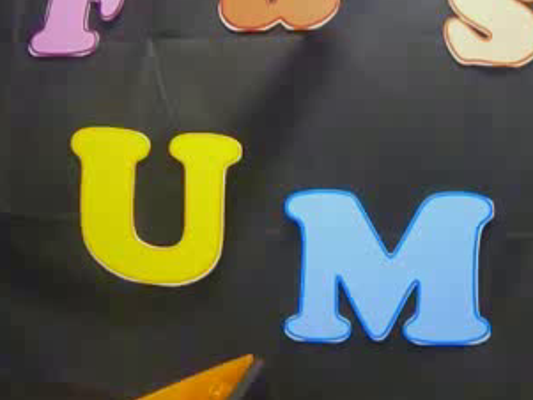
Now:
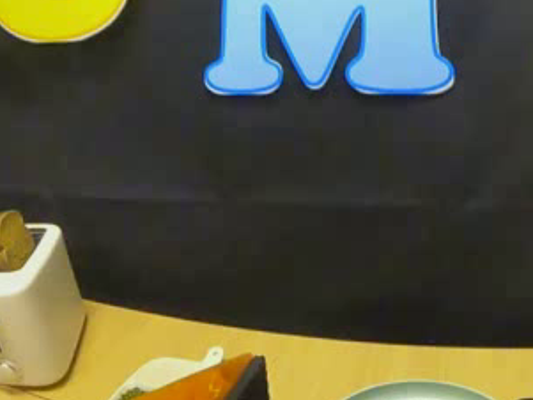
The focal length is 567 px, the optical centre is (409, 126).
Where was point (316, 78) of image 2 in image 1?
[378, 332]
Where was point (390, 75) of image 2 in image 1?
[439, 331]
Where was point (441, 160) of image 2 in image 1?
[480, 390]
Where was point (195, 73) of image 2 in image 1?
[276, 322]
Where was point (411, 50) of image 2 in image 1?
[457, 313]
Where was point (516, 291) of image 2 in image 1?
out of view
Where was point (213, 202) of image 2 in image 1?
out of view
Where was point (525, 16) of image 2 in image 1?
out of view
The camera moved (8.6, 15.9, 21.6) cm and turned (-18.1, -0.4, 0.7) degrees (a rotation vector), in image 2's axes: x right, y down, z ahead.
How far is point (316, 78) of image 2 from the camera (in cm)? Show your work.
In image 1: (378, 332)
Lens distortion: too large to triangulate
Estimated depth: about 73.1 cm
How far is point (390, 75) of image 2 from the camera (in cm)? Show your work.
In image 1: (439, 331)
Lens distortion: too large to triangulate
Estimated depth: about 73.1 cm
